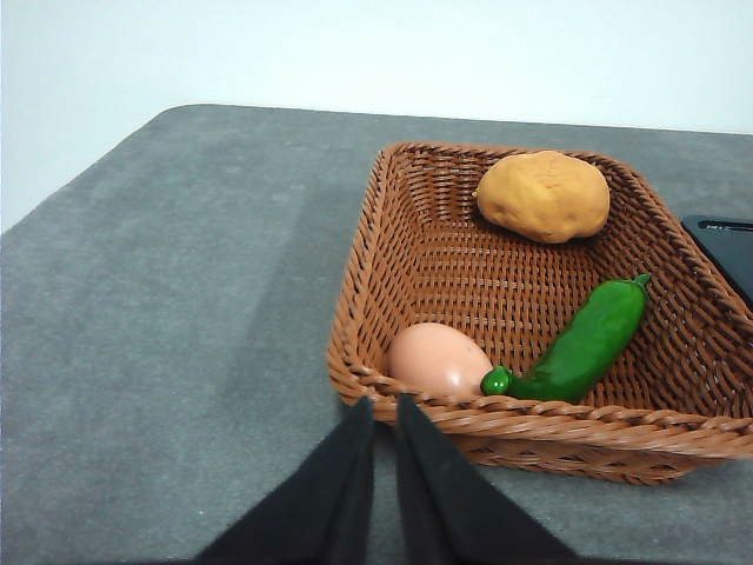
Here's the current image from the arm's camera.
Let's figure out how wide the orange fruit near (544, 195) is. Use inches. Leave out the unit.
2.5

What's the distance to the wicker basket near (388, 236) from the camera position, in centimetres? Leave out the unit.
33.1

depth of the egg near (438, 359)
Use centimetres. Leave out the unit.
24.0

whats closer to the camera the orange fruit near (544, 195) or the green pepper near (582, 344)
green pepper

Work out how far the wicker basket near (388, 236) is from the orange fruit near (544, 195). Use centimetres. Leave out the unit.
11.8

